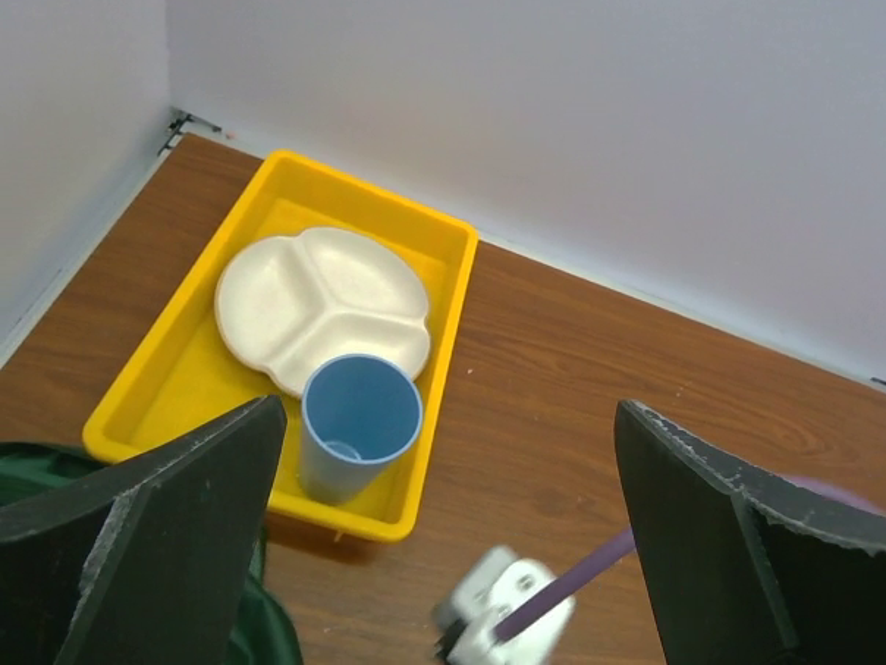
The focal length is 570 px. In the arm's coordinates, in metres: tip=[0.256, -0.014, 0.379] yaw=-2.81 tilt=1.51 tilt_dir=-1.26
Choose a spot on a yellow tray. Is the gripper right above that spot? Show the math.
Yellow tray: at (181, 379)
Going straight down, the gripper lands at: (290, 637)
Offset right in the image ≈ -0.131 m
Offset up in the image ≈ 0.194 m
Image right, in the arm's axes = (cos(yaw), sin(yaw)) = (cos(-2.81), sin(-2.81)) = (-0.946, -0.326)
Image up, in the arm's axes = (-sin(yaw), cos(yaw)) = (0.326, -0.946)
Move = offset right * image right + offset up * image up = -0.131 * (-0.946, -0.326) + 0.194 * (0.326, -0.946) = (0.187, -0.141) m
New position = tip + move = (0.256, -0.014) + (0.187, -0.141) = (0.443, -0.155) m
Distance to move = sqrt(0.187^2 + (-0.141)^2) = 0.234 m
Lined up (within 0.02 m)? 0.234 >= 0.02, so no
